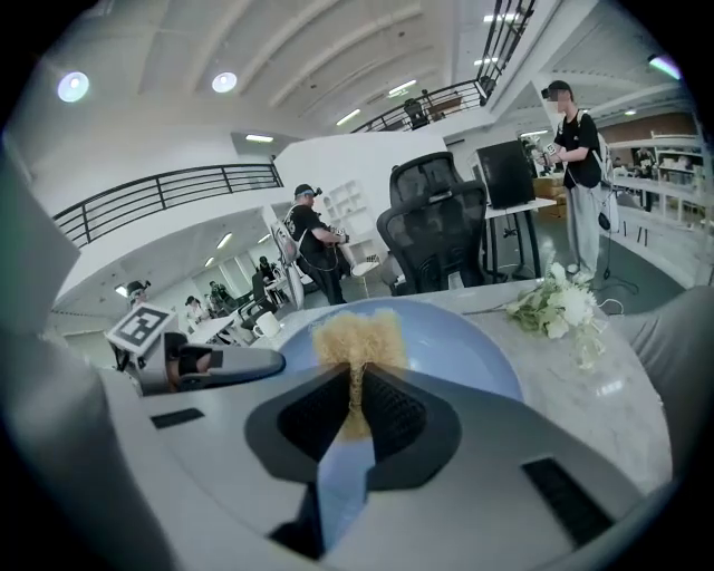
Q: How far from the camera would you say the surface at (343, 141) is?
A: Roughly 294.0 cm from the viewpoint.
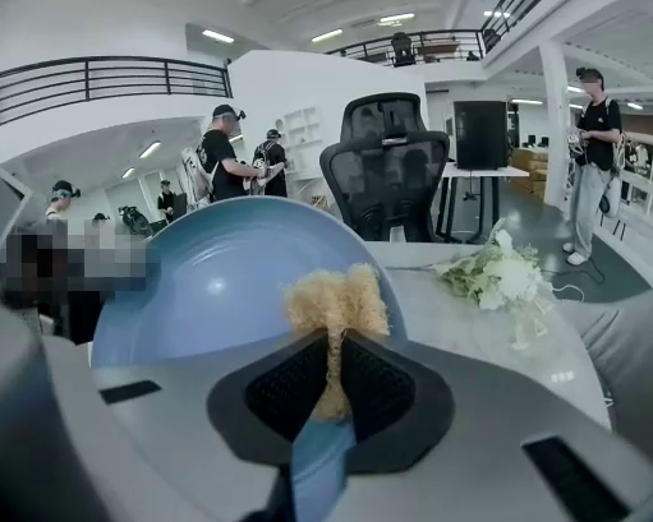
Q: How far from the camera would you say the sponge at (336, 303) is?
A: Roughly 11.5 cm from the viewpoint.
